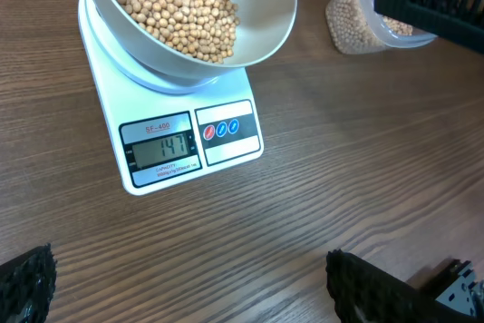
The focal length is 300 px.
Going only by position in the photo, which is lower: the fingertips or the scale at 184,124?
In the photo, the fingertips appear lower than the scale at 184,124.
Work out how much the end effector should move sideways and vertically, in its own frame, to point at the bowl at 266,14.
Move 6.1 cm right and 7.4 cm up.
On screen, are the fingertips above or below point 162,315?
The fingertips appear above point 162,315 in the picture.
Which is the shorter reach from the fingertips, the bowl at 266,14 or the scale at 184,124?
The scale is the closer one.
